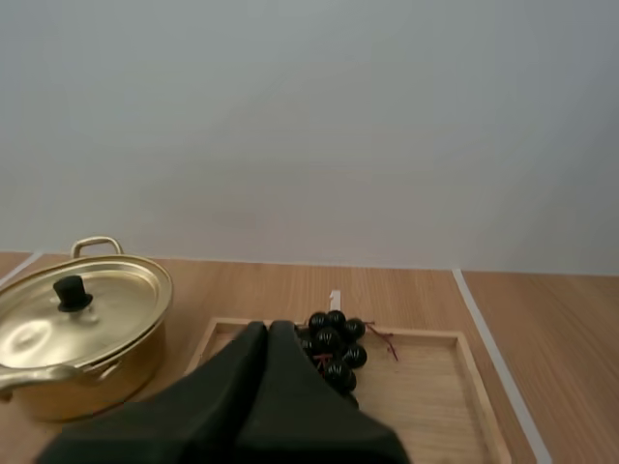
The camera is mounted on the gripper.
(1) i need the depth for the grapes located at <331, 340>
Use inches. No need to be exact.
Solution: Looks like 12 inches.
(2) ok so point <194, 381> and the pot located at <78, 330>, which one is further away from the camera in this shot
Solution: That would be the pot located at <78, 330>.
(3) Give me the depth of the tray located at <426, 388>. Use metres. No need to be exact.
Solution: It's about 0.34 metres away.
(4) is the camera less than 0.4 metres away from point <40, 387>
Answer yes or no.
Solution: yes
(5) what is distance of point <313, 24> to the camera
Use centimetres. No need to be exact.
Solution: Around 39 centimetres.
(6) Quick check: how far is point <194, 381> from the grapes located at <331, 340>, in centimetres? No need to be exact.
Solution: Close to 24 centimetres.
